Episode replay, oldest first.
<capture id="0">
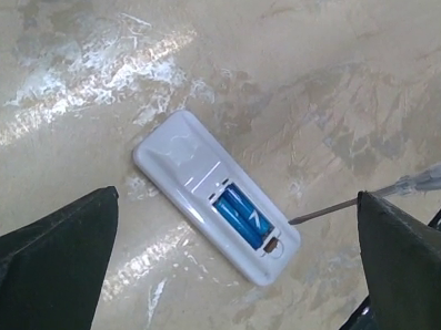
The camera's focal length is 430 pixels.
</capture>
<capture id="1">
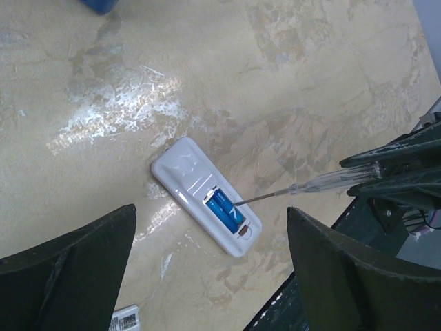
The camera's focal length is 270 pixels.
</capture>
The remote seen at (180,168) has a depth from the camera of 9.5in.
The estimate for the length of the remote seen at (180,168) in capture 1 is 5.1in.
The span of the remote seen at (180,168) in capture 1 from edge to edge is 1.9in.
